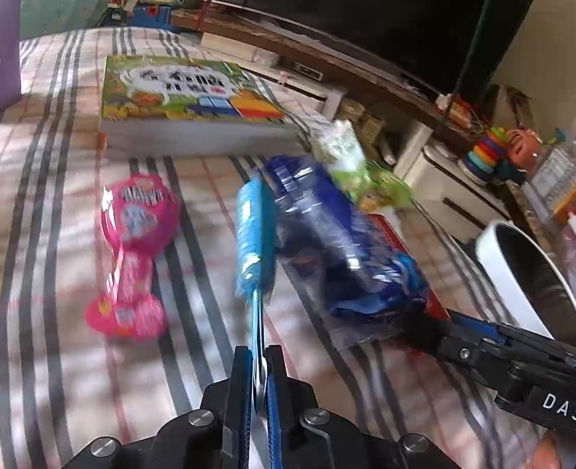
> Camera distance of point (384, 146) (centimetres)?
133 cm
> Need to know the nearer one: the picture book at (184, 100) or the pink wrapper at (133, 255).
the pink wrapper
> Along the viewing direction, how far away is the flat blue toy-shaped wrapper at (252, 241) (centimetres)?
13 cm
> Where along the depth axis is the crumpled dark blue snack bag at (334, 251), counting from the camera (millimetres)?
132 mm
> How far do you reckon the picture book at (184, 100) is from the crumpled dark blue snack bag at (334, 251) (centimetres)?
20 cm
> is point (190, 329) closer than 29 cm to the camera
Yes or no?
yes
